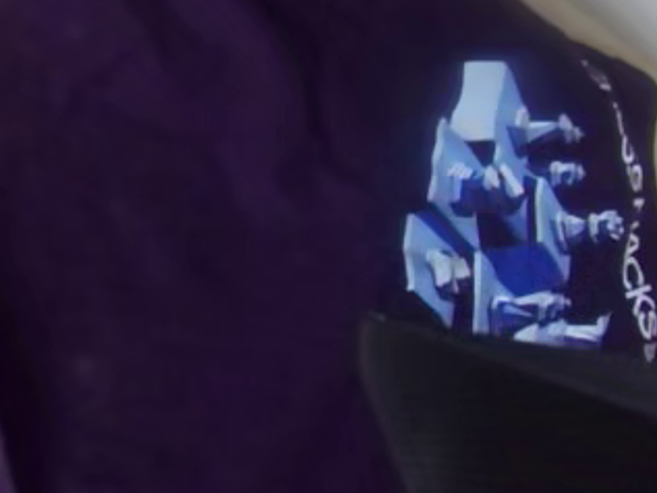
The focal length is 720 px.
- camera range to the surface at (616,13): 923mm
- estimated depth of the surface at (150,452): 274mm
- lens-to-surface at (483,284) distance: 423mm
- far object the surface at (131,150) vs the surface at (471,322): the surface at (471,322)
- the surface at (620,351) or the surface at (11,75) farther away: the surface at (620,351)
